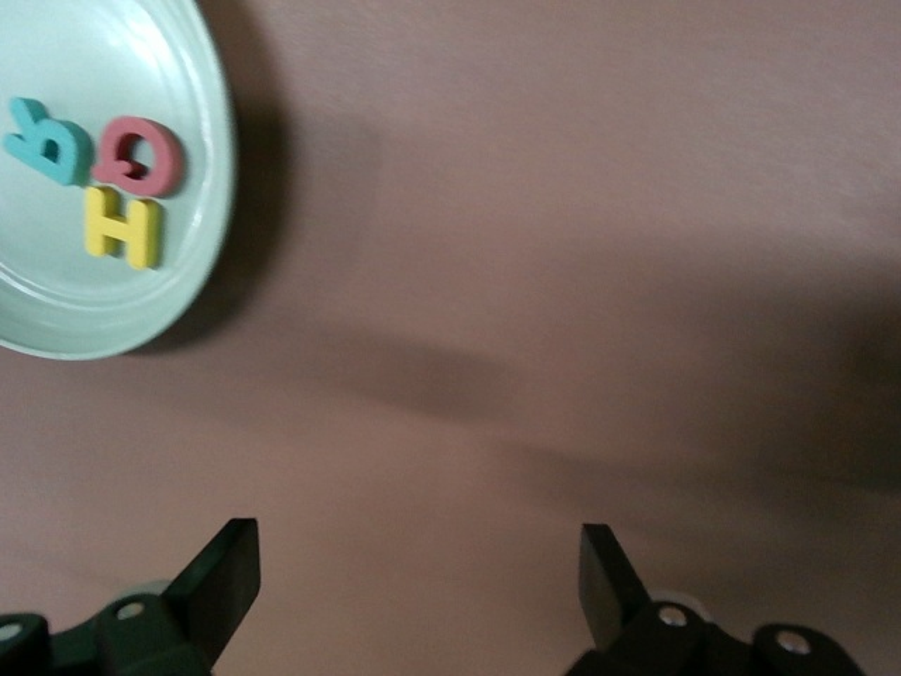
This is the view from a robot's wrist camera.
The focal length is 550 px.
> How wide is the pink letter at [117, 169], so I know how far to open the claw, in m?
~0.035 meters
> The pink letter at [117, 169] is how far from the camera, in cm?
~22.9 centimeters
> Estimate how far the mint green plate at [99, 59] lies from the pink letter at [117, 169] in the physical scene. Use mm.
~44 millimeters
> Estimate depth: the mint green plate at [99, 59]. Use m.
~0.223 meters
